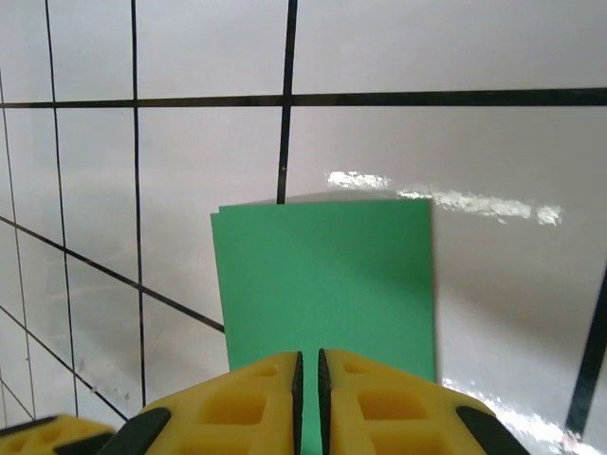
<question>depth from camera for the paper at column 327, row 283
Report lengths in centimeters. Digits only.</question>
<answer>13.3</answer>
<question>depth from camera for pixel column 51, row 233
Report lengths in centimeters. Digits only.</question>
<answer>28.0</answer>
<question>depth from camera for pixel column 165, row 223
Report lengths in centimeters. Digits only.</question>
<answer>18.8</answer>
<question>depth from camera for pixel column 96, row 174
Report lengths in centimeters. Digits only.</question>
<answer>22.5</answer>
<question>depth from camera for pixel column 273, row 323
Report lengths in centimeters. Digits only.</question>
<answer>15.2</answer>
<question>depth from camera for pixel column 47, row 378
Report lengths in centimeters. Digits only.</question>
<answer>33.1</answer>
